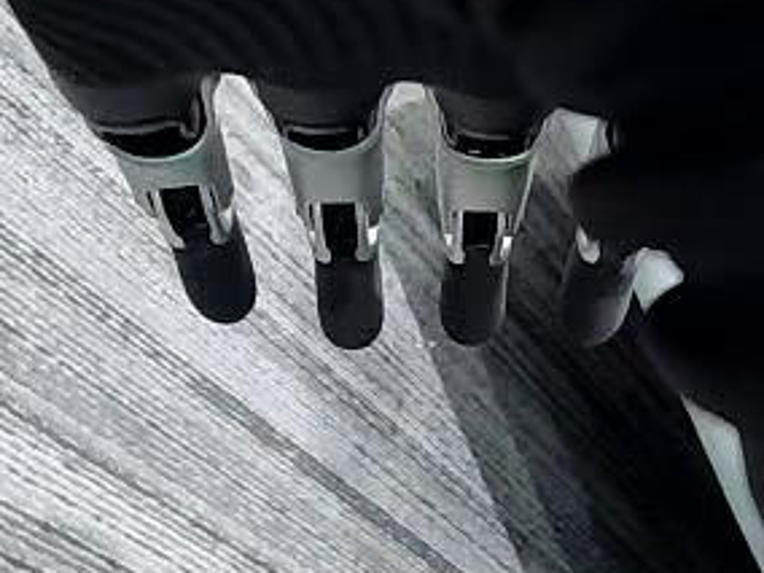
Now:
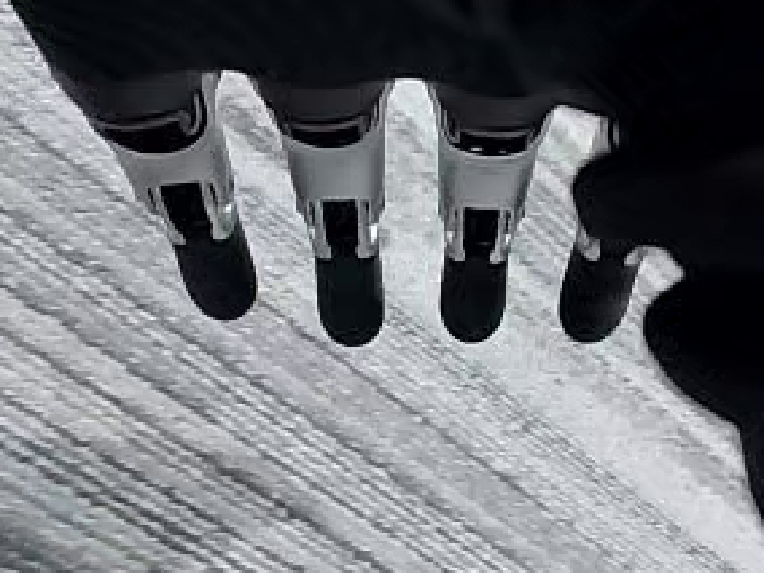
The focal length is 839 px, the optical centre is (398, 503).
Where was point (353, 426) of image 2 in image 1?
out of view
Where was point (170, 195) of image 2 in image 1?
on the gripper
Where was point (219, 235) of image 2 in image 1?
on the gripper
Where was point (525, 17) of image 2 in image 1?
on the gripper
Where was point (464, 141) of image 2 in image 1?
on the gripper
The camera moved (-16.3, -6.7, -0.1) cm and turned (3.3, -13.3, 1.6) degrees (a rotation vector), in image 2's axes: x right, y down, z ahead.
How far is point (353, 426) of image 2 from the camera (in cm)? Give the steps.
In image 1: out of view, so can't triangulate
Estimated depth ≈ 30.3 cm
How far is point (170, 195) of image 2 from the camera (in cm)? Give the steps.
In image 1: it moves with the camera, so can't triangulate
Estimated depth ≈ 13.4 cm
